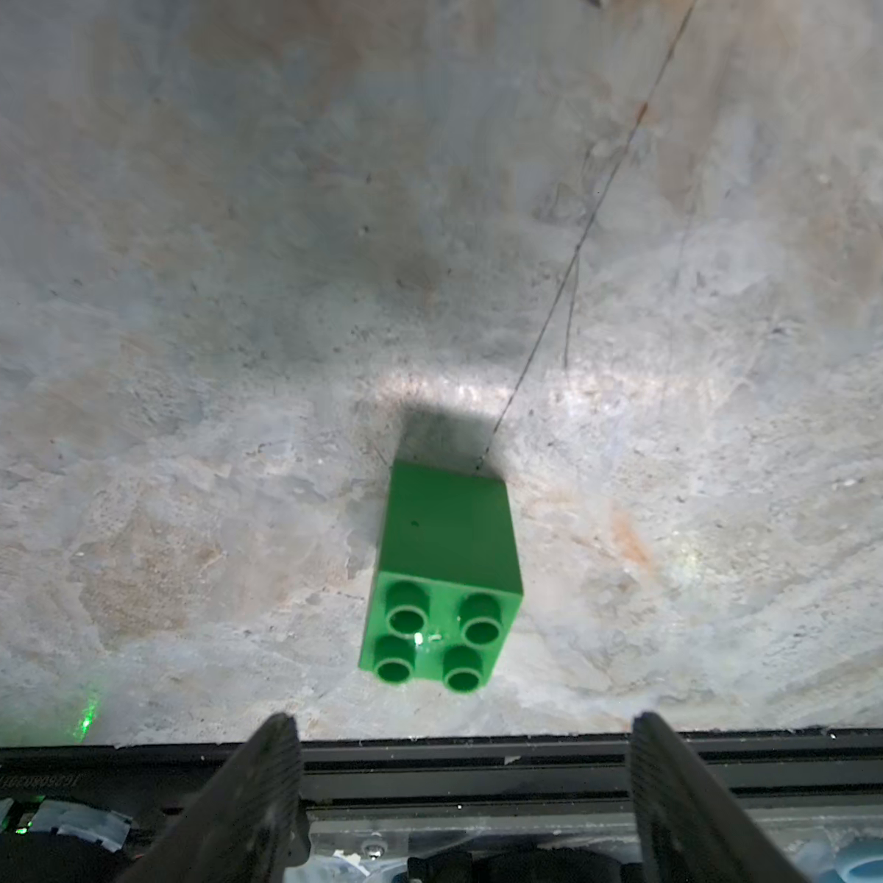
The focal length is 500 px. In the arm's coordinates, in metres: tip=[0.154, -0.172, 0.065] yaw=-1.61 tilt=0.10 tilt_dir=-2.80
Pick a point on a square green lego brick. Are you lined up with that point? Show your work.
Square green lego brick: at (444, 599)
Where the gripper would land: (460, 641)
Offset right in the image ~ -0.003 m
Offset up in the image ~ 0.010 m
Image right, in the arm's axes = (cos(yaw), sin(yaw)) = (cos(-1.61), sin(-1.61)) = (-0.039, -0.999)
Image up, in the arm's axes = (-sin(yaw), cos(yaw)) = (0.999, -0.039)
Move = offset right * image right + offset up * image up = -0.003 * (-0.039, -0.999) + 0.010 * (0.999, -0.039) = (0.010, 0.003) m
Target = tip + move = (0.154, -0.172) + (0.010, 0.003) = (0.164, -0.169) m
Length of the move = sqrt(0.010**2 + 0.003**2) = 0.010 m
Lined up (within 0.02 m)? 0.010 < 0.02, so yes
